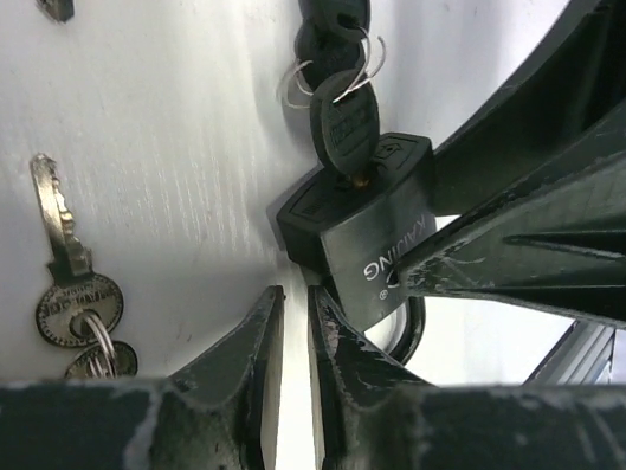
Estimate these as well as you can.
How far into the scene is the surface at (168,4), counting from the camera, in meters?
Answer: 0.110
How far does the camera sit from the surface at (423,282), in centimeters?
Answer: 14.4
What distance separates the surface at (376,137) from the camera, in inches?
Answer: 5.5
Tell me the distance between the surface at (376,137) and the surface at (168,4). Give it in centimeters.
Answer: 6.8
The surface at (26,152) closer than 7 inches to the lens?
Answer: Yes
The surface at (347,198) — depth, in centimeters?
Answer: 13.7
